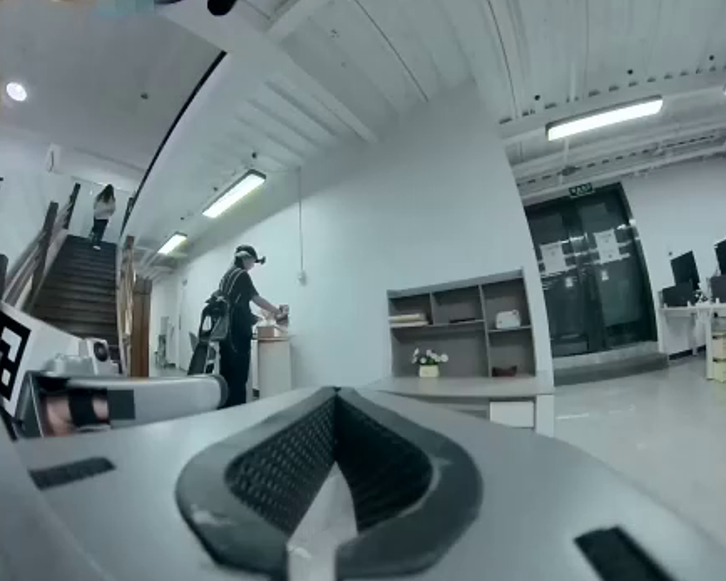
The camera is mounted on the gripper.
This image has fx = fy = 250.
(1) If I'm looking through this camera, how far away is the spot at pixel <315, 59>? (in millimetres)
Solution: 1409 mm.
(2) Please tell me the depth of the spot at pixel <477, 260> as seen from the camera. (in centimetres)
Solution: 163.0 cm.
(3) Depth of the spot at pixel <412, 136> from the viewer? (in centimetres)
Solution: 194.8 cm.
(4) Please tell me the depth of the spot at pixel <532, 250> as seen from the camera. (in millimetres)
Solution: 1434 mm.
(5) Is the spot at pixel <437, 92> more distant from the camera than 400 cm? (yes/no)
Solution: No.
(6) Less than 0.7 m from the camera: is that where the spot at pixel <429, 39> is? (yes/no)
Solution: No.
